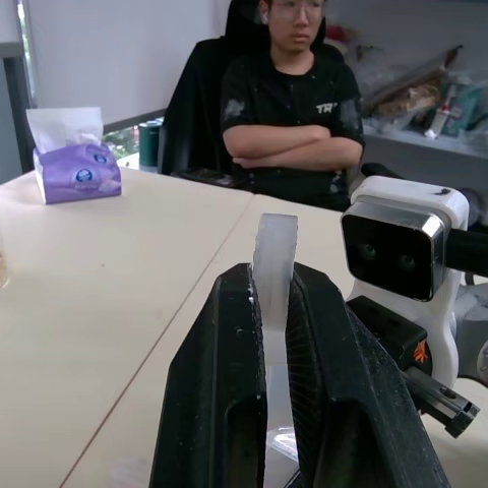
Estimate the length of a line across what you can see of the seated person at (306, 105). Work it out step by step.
True span: about 38.7 cm
Edge pixels: (221, 105), (359, 105)
Apparent span = 359 - 221 = 138 px
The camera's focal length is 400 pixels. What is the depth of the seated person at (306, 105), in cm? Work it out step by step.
Distance = focal length * true span / apparent span = 400 * 38.7 / 138 = 112.2 cm
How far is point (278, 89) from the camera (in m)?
1.074
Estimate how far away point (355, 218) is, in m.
0.171
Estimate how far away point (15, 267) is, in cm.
44.6
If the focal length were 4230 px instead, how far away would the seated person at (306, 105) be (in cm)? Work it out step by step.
Distance = focal length * true span / apparent span = 4230 * 38.7 / 138 = 1186.2 cm
